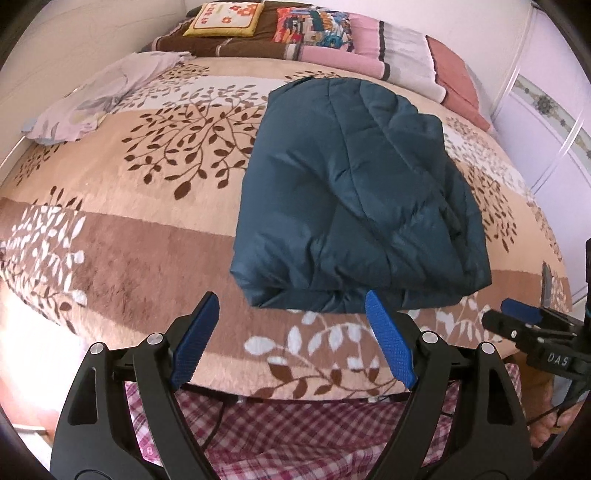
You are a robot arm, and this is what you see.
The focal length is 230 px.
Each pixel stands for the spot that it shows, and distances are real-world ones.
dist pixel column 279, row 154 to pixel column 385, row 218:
10 centimeters.
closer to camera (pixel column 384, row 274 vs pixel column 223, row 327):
Pixel column 384, row 274.
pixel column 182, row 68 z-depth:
61 centimeters.
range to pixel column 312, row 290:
18 centimeters.
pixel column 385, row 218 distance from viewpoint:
17 centimeters.
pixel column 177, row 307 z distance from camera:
21 centimeters.
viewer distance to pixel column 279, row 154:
19 centimeters.
